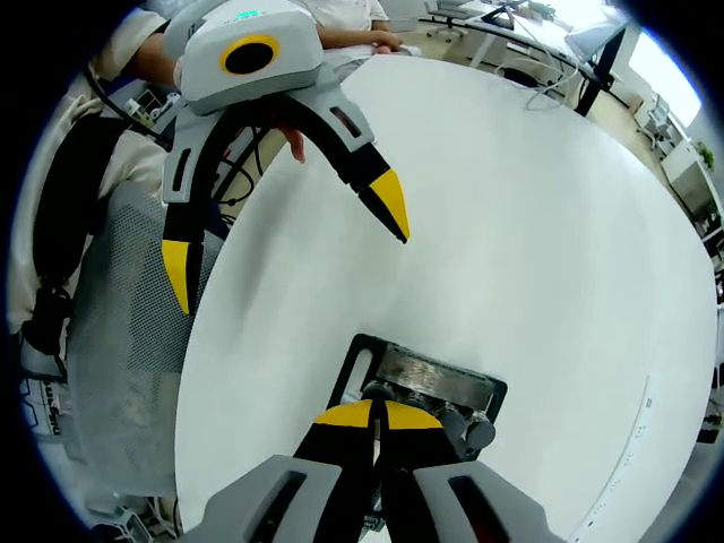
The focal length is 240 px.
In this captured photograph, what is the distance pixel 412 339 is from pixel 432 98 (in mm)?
332

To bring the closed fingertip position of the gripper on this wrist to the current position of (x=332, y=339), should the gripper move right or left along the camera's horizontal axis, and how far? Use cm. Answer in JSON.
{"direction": "left", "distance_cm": 3.9}

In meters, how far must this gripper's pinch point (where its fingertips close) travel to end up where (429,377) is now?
0.036

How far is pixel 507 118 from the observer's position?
0.800 feet

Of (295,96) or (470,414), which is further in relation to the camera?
(470,414)

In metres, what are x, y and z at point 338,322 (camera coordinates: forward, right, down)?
(0.201, -0.029, 0.030)

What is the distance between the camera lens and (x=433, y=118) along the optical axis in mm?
250

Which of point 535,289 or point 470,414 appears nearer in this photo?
point 470,414

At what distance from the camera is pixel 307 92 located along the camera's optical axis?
0.107m

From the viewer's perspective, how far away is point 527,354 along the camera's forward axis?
0.577 feet

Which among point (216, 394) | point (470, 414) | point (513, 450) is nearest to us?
point (470, 414)

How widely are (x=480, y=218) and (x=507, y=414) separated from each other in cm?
18.4

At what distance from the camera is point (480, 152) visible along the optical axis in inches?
9.06

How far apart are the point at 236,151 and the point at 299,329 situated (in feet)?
4.874

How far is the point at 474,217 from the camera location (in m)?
0.211

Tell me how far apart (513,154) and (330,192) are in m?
0.227

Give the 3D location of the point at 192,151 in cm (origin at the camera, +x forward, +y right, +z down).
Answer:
(9.4, -10.6, -8.1)

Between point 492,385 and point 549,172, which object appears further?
point 549,172

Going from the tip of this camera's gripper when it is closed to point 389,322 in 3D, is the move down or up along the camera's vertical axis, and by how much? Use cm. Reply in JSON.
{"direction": "up", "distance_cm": 3.3}

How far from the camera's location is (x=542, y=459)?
14.6 centimetres

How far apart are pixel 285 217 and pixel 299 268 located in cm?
6.2

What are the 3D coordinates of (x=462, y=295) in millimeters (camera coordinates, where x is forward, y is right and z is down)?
(195, 76, 7)

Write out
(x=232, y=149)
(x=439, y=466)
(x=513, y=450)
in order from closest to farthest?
(x=439, y=466), (x=513, y=450), (x=232, y=149)

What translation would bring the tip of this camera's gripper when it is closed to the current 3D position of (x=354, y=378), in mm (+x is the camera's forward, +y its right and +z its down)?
(62, -19, 12)

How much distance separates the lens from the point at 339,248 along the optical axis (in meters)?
0.217

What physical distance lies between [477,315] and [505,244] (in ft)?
0.244

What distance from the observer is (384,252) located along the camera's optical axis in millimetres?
211
